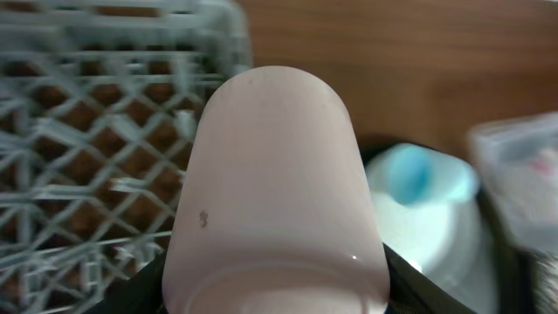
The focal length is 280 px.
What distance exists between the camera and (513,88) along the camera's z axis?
18.93 inches

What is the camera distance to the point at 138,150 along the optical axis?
0.313 m

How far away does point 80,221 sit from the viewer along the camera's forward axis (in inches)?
11.49

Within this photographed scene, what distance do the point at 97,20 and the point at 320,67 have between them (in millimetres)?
261

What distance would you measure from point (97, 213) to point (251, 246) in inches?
11.73

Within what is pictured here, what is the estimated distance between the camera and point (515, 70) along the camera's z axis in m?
0.489

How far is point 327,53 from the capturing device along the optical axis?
1.308 ft

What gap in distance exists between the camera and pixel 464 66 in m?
0.460

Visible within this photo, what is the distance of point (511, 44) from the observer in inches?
19.51

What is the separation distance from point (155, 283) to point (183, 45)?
0.971 ft

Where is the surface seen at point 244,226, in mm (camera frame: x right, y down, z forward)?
(-8, 16, 66)

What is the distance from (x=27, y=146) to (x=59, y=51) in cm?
10.3

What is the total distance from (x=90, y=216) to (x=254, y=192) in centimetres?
29.8

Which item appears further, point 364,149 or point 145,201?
point 364,149

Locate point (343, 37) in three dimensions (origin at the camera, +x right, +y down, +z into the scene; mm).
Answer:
(94, -174, 410)

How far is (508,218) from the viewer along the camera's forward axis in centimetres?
40.6

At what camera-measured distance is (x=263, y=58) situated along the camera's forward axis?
37.3 cm

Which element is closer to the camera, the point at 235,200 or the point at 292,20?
the point at 235,200

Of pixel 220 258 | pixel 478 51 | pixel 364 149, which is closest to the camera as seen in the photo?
pixel 220 258

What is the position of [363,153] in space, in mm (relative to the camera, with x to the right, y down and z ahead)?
(112, -4, 374)

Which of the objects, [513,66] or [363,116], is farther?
[513,66]

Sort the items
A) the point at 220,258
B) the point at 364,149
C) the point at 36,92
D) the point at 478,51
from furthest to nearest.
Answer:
the point at 478,51 → the point at 364,149 → the point at 36,92 → the point at 220,258
